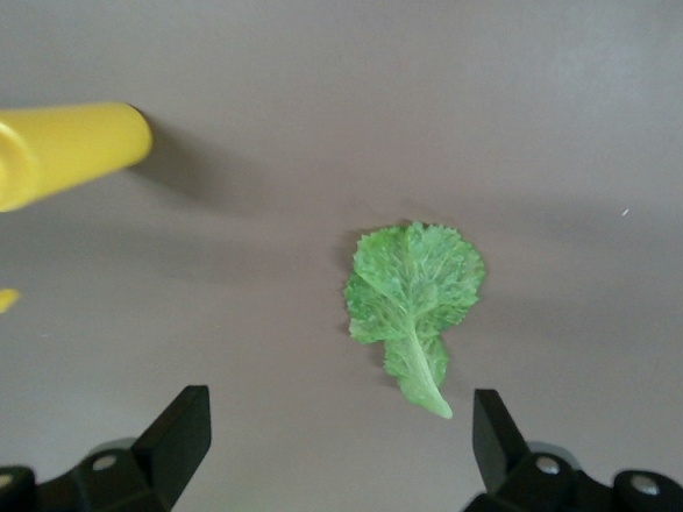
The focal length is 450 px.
gripper-frame in-plane end effector move to the yellow squeeze bottle at [55, 148]: 15 centimeters left, 10 centimeters up
the lettuce leaf at [414, 282] left-right relation to gripper: right
